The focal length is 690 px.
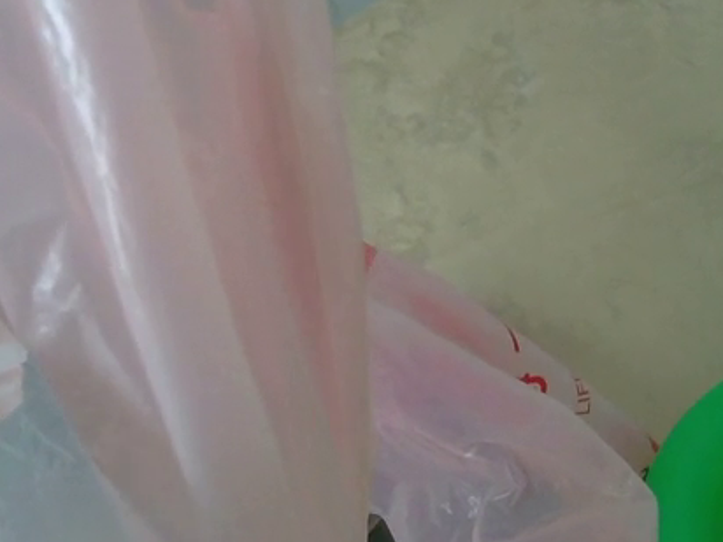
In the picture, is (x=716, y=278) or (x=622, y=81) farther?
(x=622, y=81)

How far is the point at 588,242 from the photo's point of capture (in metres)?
0.395

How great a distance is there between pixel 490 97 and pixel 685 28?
0.426ft

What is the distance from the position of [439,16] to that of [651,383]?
388mm

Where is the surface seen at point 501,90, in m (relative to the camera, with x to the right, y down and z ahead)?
(0.100, -0.129, 0.508)

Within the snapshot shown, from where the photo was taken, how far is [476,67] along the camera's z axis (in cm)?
53.7

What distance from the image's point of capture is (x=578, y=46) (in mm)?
501

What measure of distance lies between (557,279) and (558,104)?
0.145 meters

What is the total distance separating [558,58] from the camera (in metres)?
0.502

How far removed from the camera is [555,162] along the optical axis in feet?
1.452

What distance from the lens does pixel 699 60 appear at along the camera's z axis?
44.3 centimetres

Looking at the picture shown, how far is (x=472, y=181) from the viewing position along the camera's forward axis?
46.5 cm

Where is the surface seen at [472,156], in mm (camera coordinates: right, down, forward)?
(76, -77, 479)

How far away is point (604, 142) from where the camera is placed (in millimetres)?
435

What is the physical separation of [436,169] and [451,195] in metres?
0.031

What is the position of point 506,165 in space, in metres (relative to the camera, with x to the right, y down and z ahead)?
(0.094, -0.068, 0.461)

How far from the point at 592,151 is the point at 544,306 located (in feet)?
0.376

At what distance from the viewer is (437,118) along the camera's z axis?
0.520 metres

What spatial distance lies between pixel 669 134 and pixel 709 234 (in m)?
0.081

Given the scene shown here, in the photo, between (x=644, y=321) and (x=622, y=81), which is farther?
(x=622, y=81)
